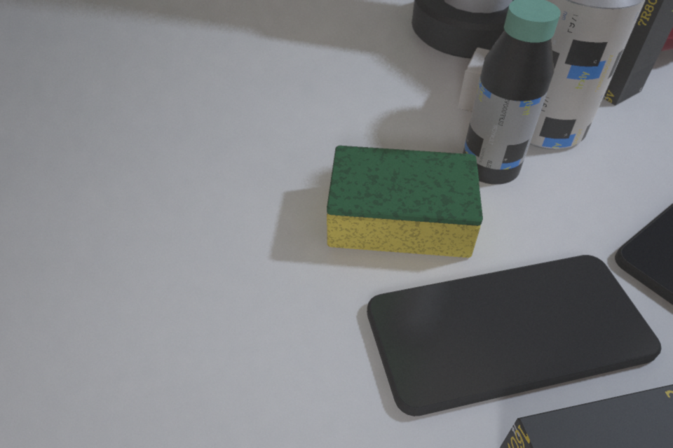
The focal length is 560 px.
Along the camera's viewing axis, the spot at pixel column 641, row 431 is 24.8 cm out.
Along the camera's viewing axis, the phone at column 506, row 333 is 31.7 cm out.
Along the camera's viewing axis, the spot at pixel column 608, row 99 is 47.9 cm out.
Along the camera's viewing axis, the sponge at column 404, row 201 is 34.5 cm out.
